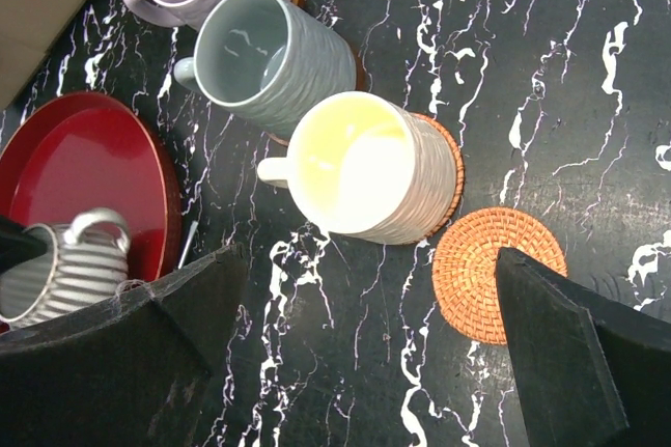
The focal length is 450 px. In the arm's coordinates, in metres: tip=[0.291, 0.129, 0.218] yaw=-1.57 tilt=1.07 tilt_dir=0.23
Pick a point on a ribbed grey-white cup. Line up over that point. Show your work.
Ribbed grey-white cup: at (259, 39)
Spot straight below the gripper: (483, 263)
Gap right in the picture ≈ -0.164 m
Gap up in the picture ≈ 0.184 m
Picture right, in the arm's axes = (cos(yaw), sin(yaw)) = (cos(-1.57), sin(-1.57)) = (0.001, -1.000)
Picture up, in the arm's axes = (-sin(yaw), cos(yaw)) = (1.000, 0.001)
Move = gap right × picture right + gap up × picture up = -0.164 × (0.001, -1.000) + 0.184 × (1.000, 0.001) = (0.184, 0.164) m
Target = tip + move = (0.291, 0.129) + (0.184, 0.164) = (0.475, 0.293) m
Distance to move = √(0.184² + 0.164²) = 0.246 m
Lined up to begin with (within 0.02 m)? 0.246 ≥ 0.02, so no
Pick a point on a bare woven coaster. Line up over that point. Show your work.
Bare woven coaster: at (498, 226)
Spot straight below the gripper: (483, 263)
Gap right in the picture ≈ 0.011 m
Gap up in the picture ≈ 0.027 m
Picture right, in the arm's axes = (cos(yaw), sin(yaw)) = (cos(-1.57), sin(-1.57)) = (0.001, -1.000)
Picture up, in the arm's axes = (-sin(yaw), cos(yaw)) = (1.000, 0.001)
Move = gap right × picture right + gap up × picture up = 0.011 × (0.001, -1.000) + 0.027 × (1.000, 0.001) = (0.027, -0.011) m
Target = tip + move = (0.291, 0.129) + (0.027, -0.011) = (0.318, 0.118) m
Distance to move = √(0.027² + (-0.011)²) = 0.029 m
Lined up to begin with (within 0.02 m)? 0.029 ≥ 0.02, so no
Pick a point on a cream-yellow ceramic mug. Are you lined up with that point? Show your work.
Cream-yellow ceramic mug: at (366, 169)
Spot straight below the gripper: (483, 263)
Gap right in the picture ≈ -0.085 m
Gap up in the picture ≈ 0.075 m
Picture right, in the arm's axes = (cos(yaw), sin(yaw)) = (cos(-1.57), sin(-1.57)) = (0.001, -1.000)
Picture up, in the arm's axes = (-sin(yaw), cos(yaw)) = (1.000, 0.001)
Move = gap right × picture right + gap up × picture up = -0.085 × (0.001, -1.000) + 0.075 × (1.000, 0.001) = (0.075, 0.085) m
Target = tip + move = (0.291, 0.129) + (0.075, 0.085) = (0.366, 0.214) m
Distance to move = √(0.075² + 0.085²) = 0.113 m
Lined up (within 0.02 m)? 0.113 ≥ 0.02, so no
